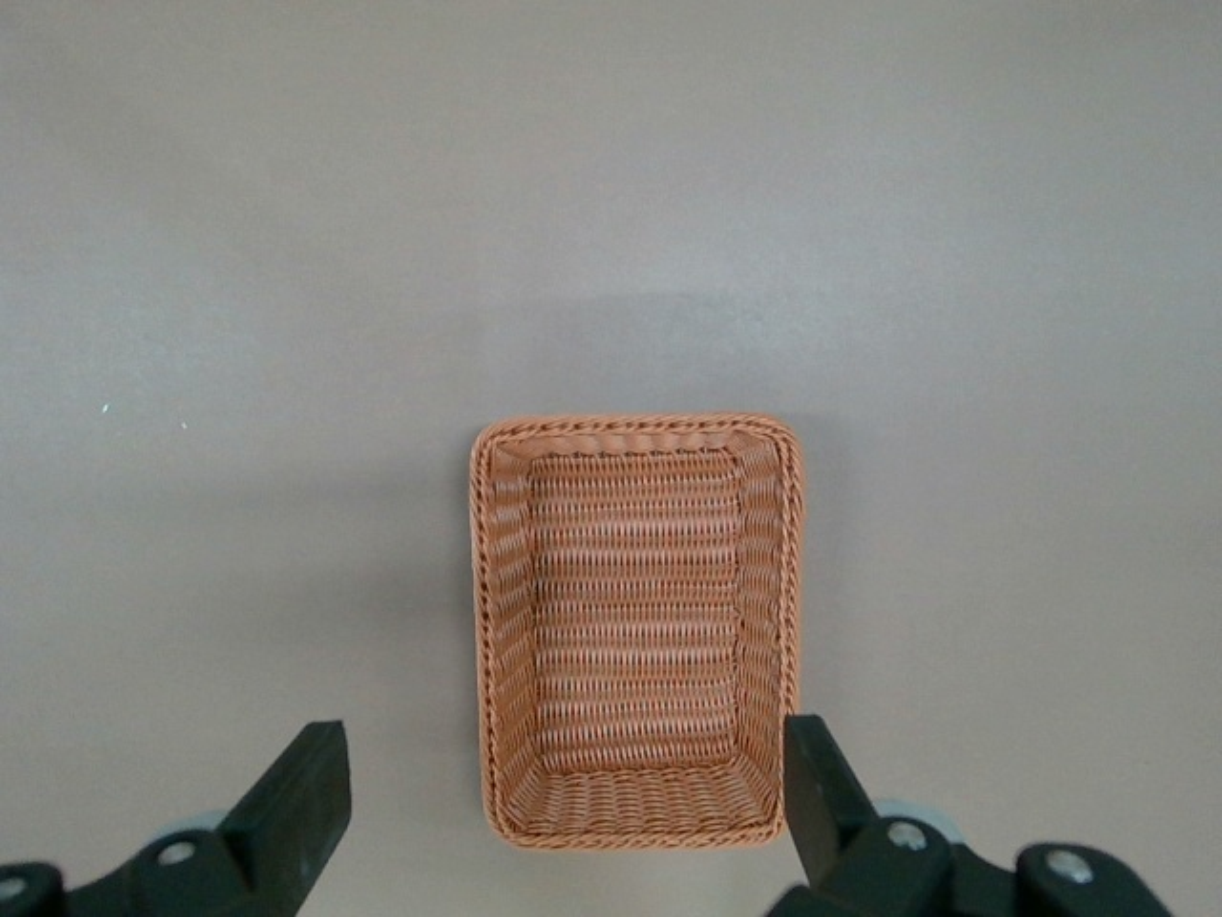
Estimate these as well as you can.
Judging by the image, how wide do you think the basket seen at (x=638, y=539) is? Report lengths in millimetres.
240 mm
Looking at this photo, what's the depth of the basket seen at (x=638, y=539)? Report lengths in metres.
0.600 m
